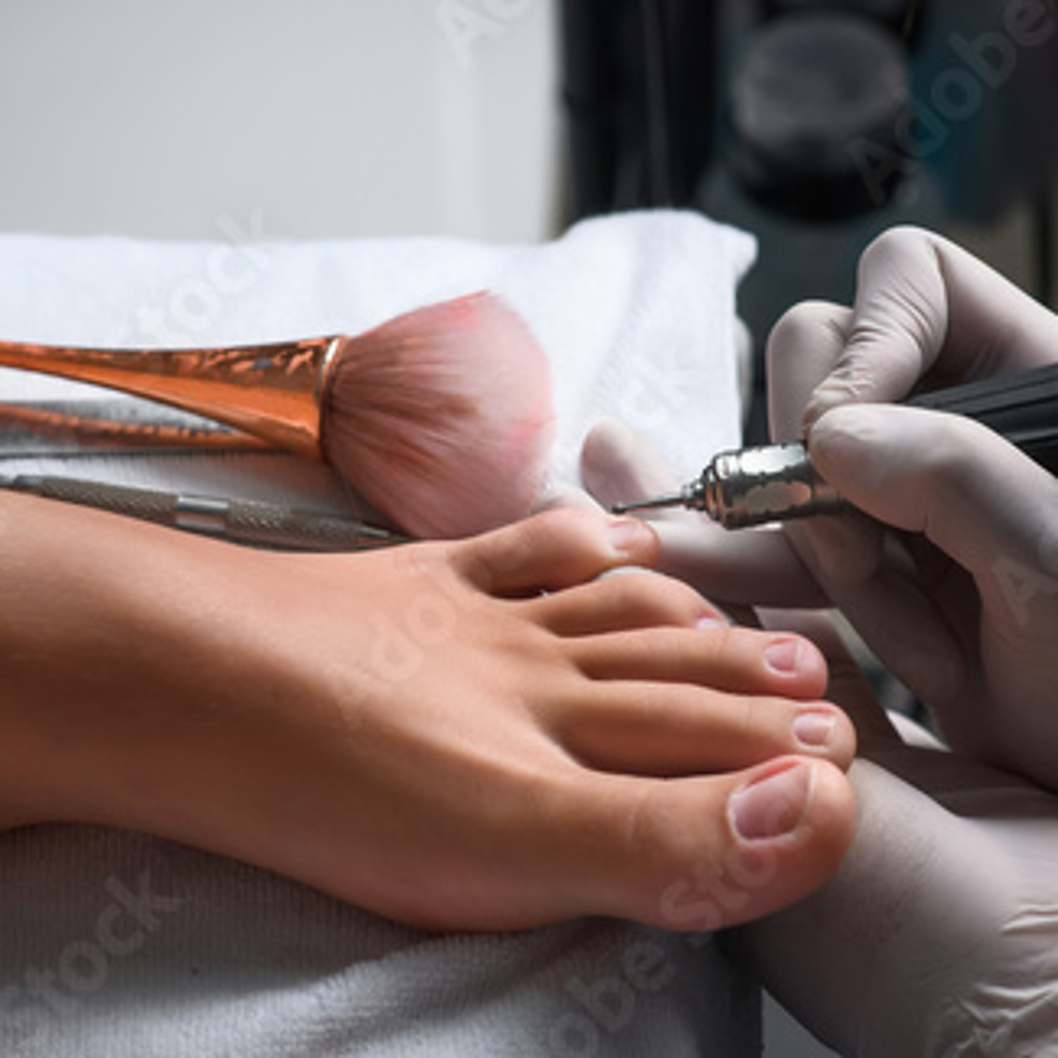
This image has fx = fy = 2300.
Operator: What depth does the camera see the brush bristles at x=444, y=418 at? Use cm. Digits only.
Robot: 45.8
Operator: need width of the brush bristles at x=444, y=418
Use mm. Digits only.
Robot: 48
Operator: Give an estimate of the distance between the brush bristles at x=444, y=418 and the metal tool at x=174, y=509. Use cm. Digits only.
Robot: 5.6
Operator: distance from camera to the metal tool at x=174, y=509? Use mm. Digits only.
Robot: 454
